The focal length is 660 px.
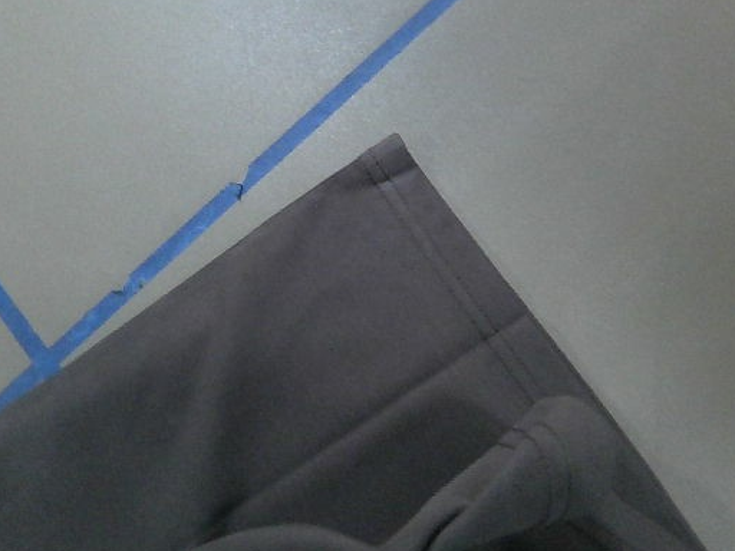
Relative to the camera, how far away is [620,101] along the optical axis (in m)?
0.307

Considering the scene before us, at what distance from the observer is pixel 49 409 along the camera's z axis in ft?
1.009

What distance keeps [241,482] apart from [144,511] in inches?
1.80

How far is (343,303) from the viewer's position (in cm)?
30.1

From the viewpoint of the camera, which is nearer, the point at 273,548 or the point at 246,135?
the point at 273,548

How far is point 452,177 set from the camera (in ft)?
1.016

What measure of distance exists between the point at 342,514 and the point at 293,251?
0.118 m

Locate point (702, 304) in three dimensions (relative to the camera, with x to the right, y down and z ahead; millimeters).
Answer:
(139, 12, 280)

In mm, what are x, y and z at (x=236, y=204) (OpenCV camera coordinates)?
(-64, -35, 323)

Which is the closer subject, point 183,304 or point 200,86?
point 183,304

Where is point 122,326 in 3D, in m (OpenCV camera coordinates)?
(-0.118, 0.024, 0.315)

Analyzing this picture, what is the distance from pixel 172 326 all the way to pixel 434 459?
0.440ft

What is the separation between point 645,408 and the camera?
274 millimetres

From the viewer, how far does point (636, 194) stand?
0.970ft

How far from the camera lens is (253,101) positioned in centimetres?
33.6

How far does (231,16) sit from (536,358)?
23.5 centimetres

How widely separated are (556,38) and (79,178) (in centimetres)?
24.9

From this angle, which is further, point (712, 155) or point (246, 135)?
point (246, 135)

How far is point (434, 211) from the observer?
0.306m

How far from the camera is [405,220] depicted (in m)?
0.307

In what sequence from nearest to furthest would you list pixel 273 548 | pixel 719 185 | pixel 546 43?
1. pixel 273 548
2. pixel 719 185
3. pixel 546 43

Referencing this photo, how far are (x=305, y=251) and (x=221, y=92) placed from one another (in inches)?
3.93

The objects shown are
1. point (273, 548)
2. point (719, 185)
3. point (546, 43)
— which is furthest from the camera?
point (546, 43)
